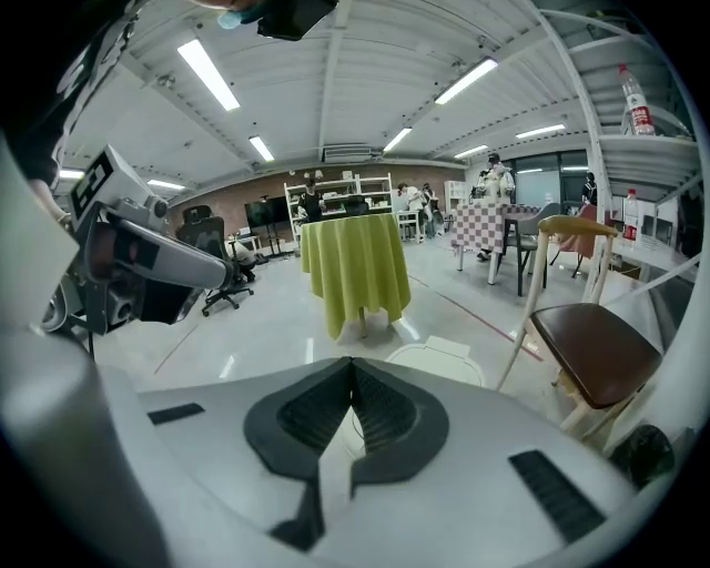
distance from camera to the yellow-green cloth seen at (356,266)?

0.85 m

What is the distance between the camera and the low white trash bin seen at (438,361)?

0.33 m

Which is the more faraway one, point (384,152) or point (313,327)?

point (384,152)

What's the range from the camera to point (436,272)?

1.88 m

The low white trash bin seen at (438,361) to the yellow-green cloth seen at (356,266), how far?

0.61 m

Let me know the depth of point (484,273).

1.63 m

